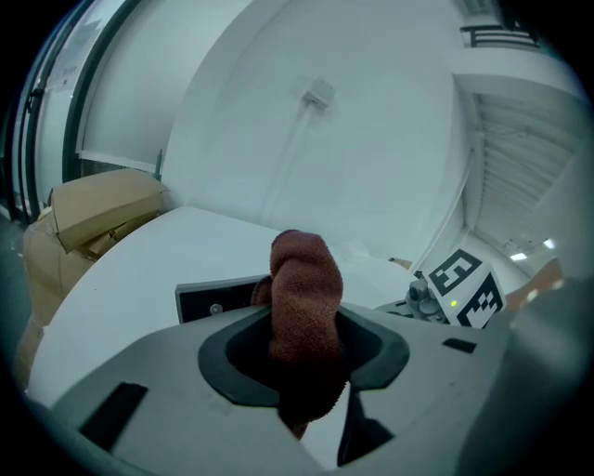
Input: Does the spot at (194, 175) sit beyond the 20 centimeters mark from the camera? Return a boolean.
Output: true
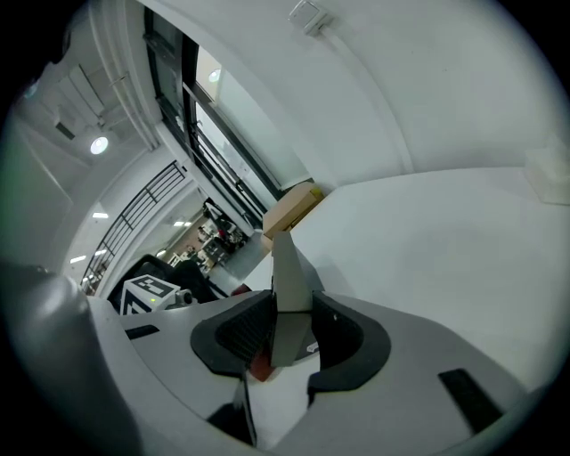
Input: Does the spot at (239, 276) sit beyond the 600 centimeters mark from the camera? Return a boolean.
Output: false
